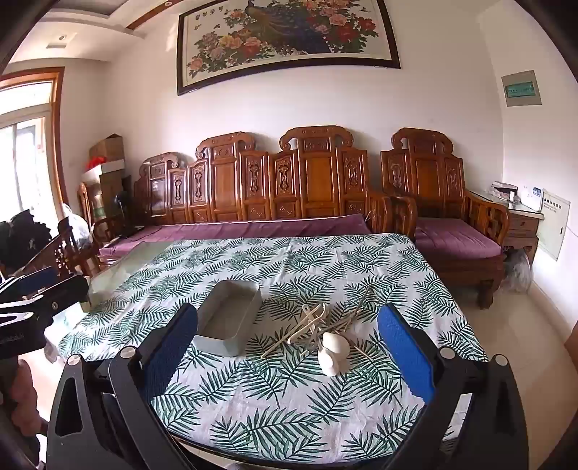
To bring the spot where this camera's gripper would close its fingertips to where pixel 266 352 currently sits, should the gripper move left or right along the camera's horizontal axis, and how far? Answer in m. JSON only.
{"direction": "left", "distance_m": 0.045}

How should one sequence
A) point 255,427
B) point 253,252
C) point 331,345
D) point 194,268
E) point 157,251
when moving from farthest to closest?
point 157,251, point 253,252, point 194,268, point 331,345, point 255,427

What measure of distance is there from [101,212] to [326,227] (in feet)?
6.494

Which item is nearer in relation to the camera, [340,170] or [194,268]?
[194,268]

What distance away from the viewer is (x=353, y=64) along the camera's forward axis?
1158 mm

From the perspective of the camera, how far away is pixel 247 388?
330mm

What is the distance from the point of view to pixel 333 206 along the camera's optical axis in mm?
1500

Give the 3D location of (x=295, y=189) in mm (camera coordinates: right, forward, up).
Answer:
(55, 1526, 380)

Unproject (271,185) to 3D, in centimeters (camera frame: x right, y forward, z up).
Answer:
(-11.6, 155.3, 42.0)

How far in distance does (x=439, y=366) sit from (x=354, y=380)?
13.22 inches

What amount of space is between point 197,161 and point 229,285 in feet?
4.681

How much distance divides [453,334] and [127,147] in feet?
8.838

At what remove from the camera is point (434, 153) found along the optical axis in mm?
1267

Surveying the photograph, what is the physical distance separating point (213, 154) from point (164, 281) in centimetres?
123.2

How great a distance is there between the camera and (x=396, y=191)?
4.525 feet

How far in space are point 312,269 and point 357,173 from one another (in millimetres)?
1007

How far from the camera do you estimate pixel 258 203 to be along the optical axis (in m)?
1.591

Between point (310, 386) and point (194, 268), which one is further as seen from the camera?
point (194, 268)

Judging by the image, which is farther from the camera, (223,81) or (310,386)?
(223,81)

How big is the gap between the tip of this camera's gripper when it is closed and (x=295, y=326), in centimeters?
36.4

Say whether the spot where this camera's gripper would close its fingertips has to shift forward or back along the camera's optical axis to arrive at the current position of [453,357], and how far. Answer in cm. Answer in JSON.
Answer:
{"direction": "back", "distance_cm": 6.8}

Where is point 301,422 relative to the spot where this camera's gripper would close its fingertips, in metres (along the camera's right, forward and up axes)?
(0.021, 0.136, -0.240)

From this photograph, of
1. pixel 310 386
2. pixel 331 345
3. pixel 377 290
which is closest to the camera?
pixel 310 386

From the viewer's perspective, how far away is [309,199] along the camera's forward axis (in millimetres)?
1520

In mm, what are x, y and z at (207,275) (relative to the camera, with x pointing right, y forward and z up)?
(-270, 708, -106)

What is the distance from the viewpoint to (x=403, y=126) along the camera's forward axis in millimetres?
1291

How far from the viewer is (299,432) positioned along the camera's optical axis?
248 millimetres
